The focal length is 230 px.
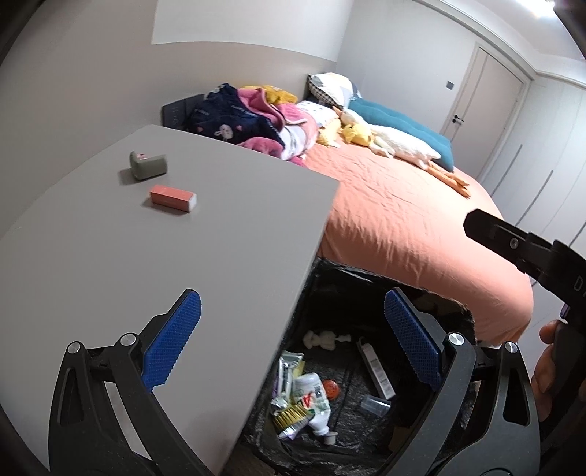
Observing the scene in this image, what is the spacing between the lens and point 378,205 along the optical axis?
91.4 centimetres

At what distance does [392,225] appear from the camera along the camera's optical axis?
2.808 ft

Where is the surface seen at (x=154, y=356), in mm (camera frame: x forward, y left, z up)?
(62, 52, -45)

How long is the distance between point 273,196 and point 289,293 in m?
0.161

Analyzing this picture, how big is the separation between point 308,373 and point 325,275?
0.235 metres

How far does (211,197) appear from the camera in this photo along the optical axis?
302 mm

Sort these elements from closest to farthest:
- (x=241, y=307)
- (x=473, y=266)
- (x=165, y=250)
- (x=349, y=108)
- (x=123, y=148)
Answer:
1. (x=241, y=307)
2. (x=165, y=250)
3. (x=123, y=148)
4. (x=473, y=266)
5. (x=349, y=108)

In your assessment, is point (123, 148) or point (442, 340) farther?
point (123, 148)

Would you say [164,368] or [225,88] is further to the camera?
[225,88]

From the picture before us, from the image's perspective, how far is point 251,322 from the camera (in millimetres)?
199

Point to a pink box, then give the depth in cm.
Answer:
[173,198], 26.2 cm

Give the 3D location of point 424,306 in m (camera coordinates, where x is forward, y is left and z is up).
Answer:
(0.391, -0.266, -0.150)

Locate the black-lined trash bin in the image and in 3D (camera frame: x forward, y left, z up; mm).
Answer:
[330, 278], at (388, -62, -80)

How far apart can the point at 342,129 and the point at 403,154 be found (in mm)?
450

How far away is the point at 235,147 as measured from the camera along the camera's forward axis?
41.9 cm

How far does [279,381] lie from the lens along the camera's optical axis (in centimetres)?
36.7

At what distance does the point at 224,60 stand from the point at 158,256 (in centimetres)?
71.1

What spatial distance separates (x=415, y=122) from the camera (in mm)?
1695

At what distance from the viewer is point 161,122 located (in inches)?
18.98
